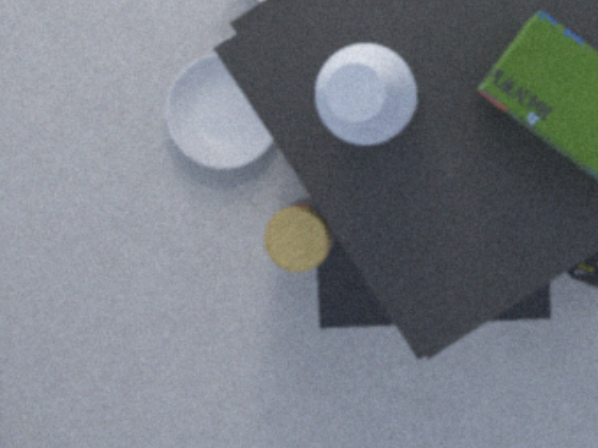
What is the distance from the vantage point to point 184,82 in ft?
4.03

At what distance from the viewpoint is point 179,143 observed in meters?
1.23

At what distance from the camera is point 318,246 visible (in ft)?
3.75

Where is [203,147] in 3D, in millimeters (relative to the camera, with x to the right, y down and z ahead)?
(-114, -92, 1243)

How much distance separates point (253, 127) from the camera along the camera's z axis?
4.078 feet

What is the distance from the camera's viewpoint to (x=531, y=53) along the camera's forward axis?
65.1cm

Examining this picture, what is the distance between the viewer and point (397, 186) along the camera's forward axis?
74.8 centimetres

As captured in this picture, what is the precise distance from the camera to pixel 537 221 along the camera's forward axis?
0.74 metres

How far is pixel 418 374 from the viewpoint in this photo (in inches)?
49.51

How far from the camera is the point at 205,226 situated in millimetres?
1268
